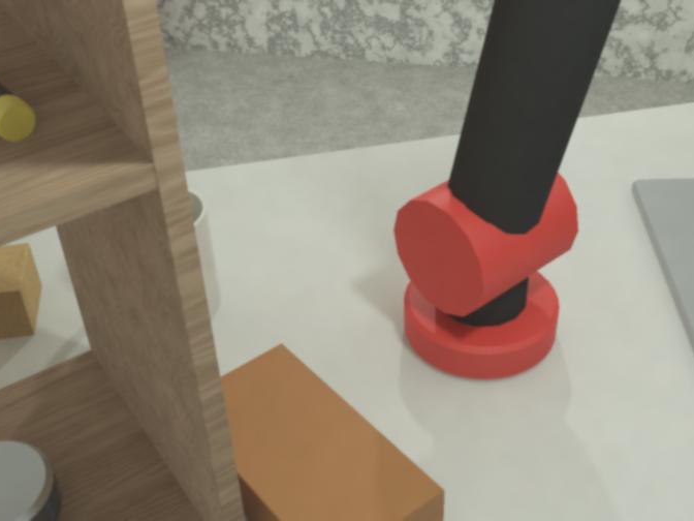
Find the distance between the surface at <574, 147> and the camera. Give it in centimeters. Round it. Number only.
101
what's the real distance the surface at <480, 115> to the box at pixel <0, 294>
Give it in centimeters. Round it. Number only.
42
How far apart are the surface at <253, 135> and the surface at <340, 433> in real space, point to point? Give it in centimeters. Round it. Number only.
219
is the box at pixel <0, 294> nearer to camera compared to the surface at <480, 115>
Nope
